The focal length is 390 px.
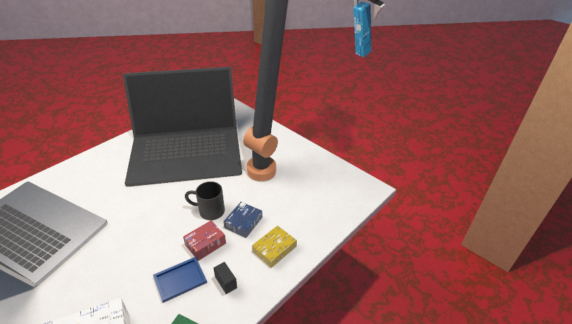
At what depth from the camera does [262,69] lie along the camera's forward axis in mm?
1011

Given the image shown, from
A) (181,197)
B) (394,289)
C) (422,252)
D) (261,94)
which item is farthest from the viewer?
(422,252)

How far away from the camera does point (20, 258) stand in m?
0.96

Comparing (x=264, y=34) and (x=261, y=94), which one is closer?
(x=264, y=34)

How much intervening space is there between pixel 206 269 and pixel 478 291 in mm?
1206

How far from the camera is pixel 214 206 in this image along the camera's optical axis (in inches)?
41.09

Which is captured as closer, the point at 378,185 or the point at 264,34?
the point at 264,34

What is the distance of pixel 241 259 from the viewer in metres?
0.98

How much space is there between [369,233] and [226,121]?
885mm

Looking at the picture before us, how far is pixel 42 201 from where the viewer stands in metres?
1.10

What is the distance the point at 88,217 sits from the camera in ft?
3.48

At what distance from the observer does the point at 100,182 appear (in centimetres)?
118.2

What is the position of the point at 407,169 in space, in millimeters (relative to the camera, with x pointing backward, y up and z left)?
(-2167, -39, -676)

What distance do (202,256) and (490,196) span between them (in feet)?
3.85

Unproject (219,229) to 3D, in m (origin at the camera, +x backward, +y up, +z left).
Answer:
(-1.004, -0.175, 0.171)

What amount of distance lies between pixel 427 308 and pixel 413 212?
50.9cm

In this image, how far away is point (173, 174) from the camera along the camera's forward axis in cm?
119.7
